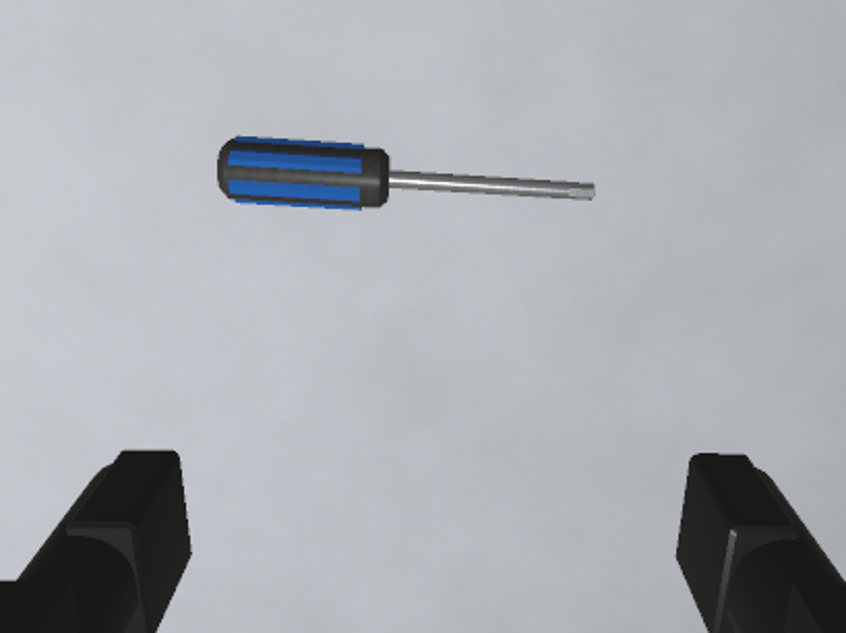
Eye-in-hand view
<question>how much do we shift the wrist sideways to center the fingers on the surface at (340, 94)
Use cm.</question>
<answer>Approximately 3.7cm left.</answer>
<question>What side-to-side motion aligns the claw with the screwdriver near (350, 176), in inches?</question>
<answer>Best guess: 1.3in left.</answer>
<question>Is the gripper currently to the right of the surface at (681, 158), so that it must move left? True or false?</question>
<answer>false</answer>
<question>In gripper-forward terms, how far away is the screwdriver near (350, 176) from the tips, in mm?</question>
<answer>Close to 177mm.</answer>
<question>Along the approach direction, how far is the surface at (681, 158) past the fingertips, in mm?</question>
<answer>203mm along the approach axis.</answer>
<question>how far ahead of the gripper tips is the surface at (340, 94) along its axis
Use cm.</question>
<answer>20.0cm in the pointing direction.</answer>
